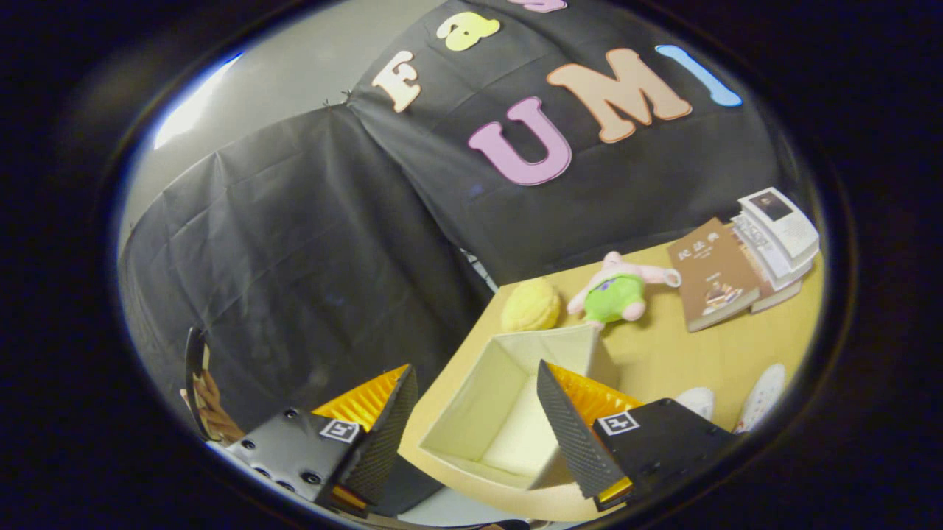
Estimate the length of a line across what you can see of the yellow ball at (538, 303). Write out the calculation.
Real span: about 14.4 cm
Endpoints: (505, 306), (560, 302)
Span in pixels = sqrt((560 - 505)^2 + (306 - 302)^2) = 55 px
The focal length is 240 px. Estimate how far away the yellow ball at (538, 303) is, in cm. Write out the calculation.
Depth = focal length * real span / span in pixels = 240 * 14.4 / 55 = 62.8 cm
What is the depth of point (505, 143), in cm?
73.7
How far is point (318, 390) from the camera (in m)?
0.52
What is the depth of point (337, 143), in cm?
78.1
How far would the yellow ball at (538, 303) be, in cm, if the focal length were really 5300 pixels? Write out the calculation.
Depth = focal length * real span / span in pixels = 5300 * 14.4 / 55 = 1387.6 cm
